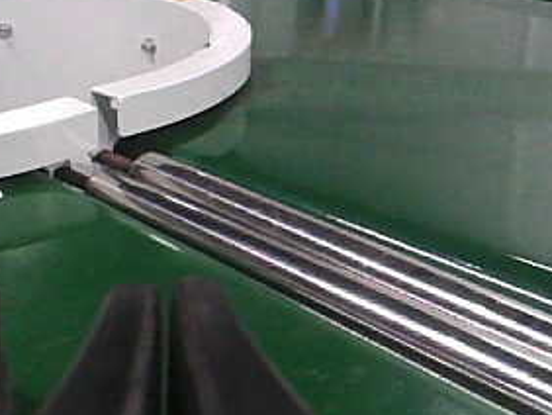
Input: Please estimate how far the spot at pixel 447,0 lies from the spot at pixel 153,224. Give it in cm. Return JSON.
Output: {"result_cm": 72.9}
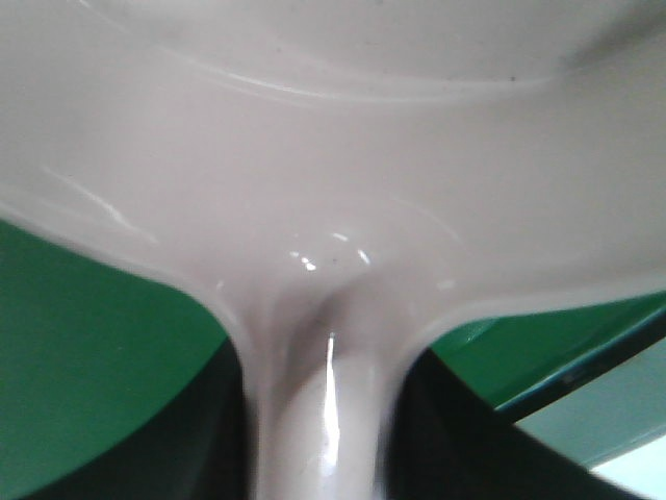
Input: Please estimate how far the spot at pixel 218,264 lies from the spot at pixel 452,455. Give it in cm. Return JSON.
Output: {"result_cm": 7.0}
